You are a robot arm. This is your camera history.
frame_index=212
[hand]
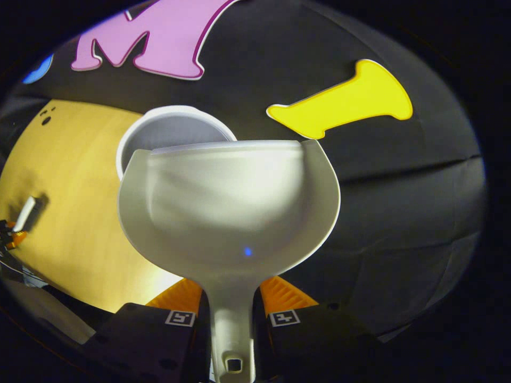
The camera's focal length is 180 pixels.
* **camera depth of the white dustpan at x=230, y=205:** 17.1 centimetres.
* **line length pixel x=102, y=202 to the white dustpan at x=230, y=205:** 44.8 centimetres.
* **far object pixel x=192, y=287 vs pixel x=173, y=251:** Pixel x=173, y=251.
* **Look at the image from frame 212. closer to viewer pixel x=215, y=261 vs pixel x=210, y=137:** Pixel x=215, y=261.
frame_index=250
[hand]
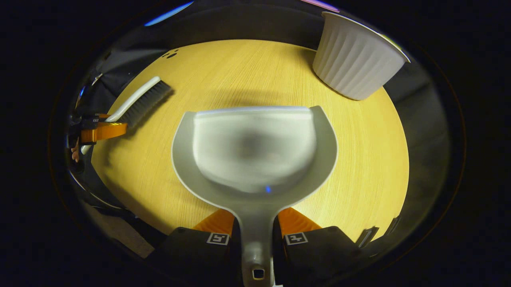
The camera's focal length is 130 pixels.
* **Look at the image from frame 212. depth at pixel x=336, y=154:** 42.7 centimetres.
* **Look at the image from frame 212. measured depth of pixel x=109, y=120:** 38.6 centimetres.
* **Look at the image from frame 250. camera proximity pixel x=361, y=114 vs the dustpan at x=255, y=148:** The dustpan at x=255, y=148.
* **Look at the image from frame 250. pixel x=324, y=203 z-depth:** 18.2 centimetres.
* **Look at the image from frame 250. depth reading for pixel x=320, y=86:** 26.3 centimetres.
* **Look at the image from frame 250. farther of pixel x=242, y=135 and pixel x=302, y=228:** Pixel x=242, y=135.
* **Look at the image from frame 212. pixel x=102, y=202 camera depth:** 34.1 centimetres.
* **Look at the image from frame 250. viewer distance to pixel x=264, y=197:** 14.3 centimetres.
